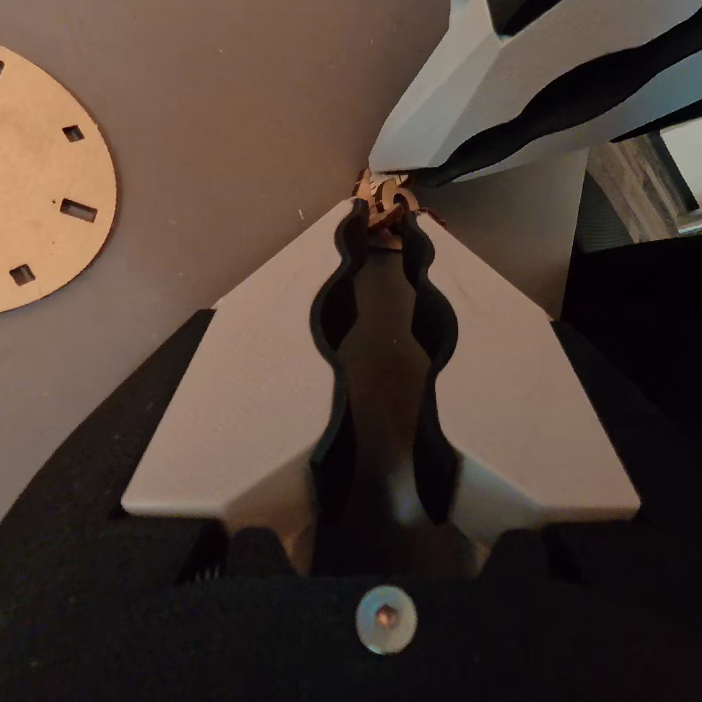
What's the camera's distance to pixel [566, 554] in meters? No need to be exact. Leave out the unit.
0.06
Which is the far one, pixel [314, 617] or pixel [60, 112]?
pixel [60, 112]
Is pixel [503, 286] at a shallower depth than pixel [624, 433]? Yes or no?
No.
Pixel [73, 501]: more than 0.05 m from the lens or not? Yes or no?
Yes.
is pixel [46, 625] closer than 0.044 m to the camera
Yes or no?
No.
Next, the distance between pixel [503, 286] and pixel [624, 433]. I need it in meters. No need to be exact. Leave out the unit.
0.04
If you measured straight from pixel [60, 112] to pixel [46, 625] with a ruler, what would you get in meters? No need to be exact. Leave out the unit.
0.09
